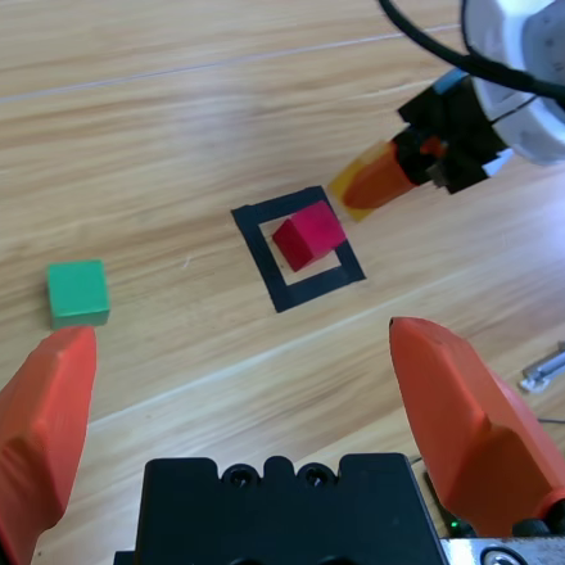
Counting pixel columns from the left edge, does the green cube at (78, 295) sit in a higher-numbered column than the small rigid red cube at (312, 231)? -> no
For the slowest grab of the green cube at (78, 295), should the gripper parked at the right or left edge of the picture be used? -> right
